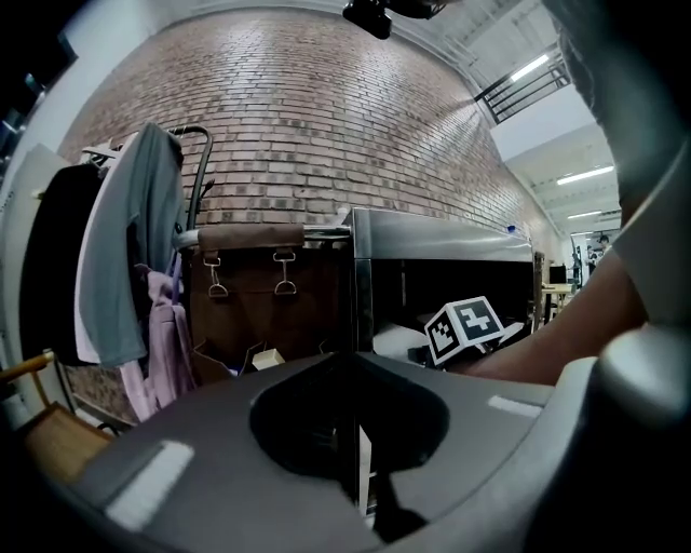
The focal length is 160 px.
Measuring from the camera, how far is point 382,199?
2.587 feet

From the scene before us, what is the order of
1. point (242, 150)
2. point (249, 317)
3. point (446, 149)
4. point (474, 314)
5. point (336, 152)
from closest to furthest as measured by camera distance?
point (474, 314)
point (249, 317)
point (242, 150)
point (336, 152)
point (446, 149)

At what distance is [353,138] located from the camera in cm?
74.9

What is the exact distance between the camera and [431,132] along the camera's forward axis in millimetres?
976

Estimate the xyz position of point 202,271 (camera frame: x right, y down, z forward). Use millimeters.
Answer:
(-219, -3, 204)

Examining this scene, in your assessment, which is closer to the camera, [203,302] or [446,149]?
[203,302]

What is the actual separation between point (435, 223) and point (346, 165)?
66.5cm

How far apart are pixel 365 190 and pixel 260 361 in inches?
31.94

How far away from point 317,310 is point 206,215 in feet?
2.191

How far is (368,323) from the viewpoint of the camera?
0.768 ft

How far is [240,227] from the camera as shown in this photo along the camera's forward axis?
0.642ft

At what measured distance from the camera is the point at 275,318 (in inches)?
9.14

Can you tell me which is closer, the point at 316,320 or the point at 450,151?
the point at 316,320

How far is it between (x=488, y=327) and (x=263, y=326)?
0.319 meters

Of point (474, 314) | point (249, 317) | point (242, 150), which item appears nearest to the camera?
point (474, 314)

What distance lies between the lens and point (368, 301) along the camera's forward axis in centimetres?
23.5

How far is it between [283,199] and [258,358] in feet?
2.117

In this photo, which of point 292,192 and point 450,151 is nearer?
point 292,192

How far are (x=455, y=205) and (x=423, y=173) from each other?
333mm

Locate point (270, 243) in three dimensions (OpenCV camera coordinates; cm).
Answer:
(-10.0, -4.0, 20.5)

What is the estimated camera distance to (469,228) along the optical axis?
290 mm

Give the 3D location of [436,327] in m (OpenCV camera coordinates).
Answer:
(0.138, 0.082, 0.222)

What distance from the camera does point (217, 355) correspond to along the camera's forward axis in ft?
0.674
